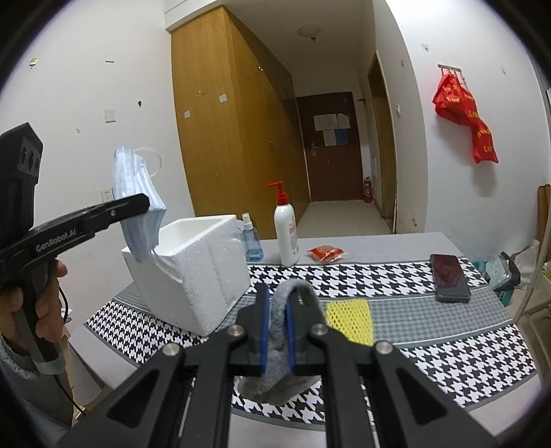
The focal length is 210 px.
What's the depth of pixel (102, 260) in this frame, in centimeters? 93.4
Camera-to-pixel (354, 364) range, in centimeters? 5.8
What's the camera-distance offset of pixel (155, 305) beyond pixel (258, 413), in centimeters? 15.6
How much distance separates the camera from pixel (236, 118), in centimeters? 136.6
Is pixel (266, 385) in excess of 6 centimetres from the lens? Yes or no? Yes.
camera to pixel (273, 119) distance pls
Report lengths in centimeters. 211.6
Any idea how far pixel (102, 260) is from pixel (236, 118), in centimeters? 132.3
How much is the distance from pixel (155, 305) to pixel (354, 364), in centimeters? 39.2
